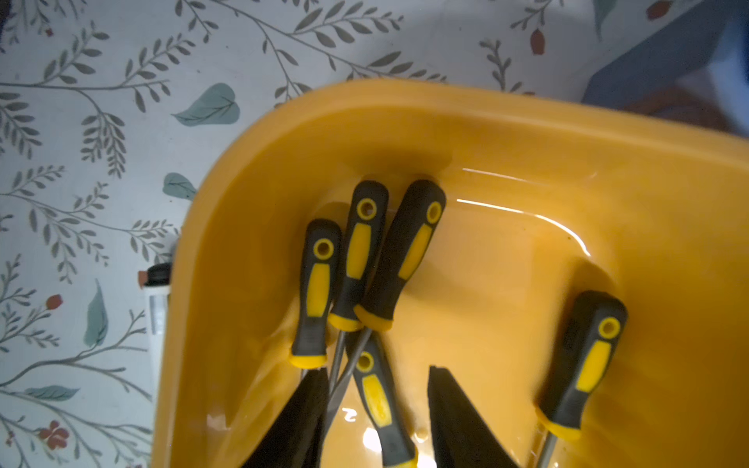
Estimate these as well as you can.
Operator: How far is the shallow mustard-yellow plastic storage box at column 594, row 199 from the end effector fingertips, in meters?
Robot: 0.106 m
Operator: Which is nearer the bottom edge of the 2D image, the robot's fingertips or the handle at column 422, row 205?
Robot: the robot's fingertips
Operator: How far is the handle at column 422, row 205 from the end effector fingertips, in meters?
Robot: 0.064 m
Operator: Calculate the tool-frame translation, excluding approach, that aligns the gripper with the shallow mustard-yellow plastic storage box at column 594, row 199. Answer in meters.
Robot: right: 0.086 m, up: 0.053 m
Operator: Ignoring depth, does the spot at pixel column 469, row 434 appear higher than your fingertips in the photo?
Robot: no
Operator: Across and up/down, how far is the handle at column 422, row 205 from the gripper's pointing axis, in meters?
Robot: right: 0.019 m, up: 0.051 m
